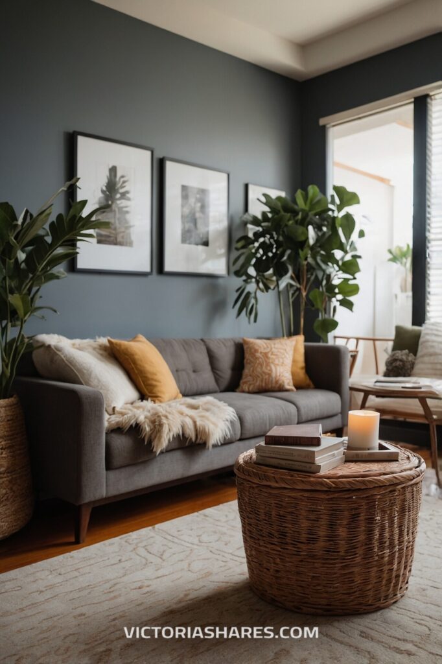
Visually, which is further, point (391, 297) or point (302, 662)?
point (391, 297)

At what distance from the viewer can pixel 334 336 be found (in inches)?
199

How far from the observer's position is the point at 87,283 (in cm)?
354

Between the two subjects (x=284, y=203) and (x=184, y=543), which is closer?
(x=184, y=543)

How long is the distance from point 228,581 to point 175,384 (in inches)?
59.9

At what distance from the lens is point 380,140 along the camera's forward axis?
5277 mm

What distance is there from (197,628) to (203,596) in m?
0.20

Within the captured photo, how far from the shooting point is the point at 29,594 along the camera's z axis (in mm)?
1898

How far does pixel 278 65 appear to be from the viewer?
15.3ft

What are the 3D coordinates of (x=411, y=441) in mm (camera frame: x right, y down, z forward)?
(1376, 788, 4188)

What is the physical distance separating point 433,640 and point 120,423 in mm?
1463

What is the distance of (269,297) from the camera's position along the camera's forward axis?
4789 mm

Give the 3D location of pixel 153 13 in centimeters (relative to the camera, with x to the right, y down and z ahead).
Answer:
(-44, -207, 378)

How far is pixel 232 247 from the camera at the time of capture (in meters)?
4.43

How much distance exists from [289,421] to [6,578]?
1.77 meters

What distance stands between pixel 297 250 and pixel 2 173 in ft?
6.80

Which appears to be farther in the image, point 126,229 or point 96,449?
point 126,229

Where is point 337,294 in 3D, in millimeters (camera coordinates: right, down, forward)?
(872, -284, 4352)

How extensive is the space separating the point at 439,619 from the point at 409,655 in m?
0.24

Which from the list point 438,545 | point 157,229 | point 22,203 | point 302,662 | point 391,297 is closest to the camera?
point 302,662

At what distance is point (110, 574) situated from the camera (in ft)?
6.71

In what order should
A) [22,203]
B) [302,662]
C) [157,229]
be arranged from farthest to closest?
[157,229]
[22,203]
[302,662]

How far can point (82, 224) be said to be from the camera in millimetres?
2529
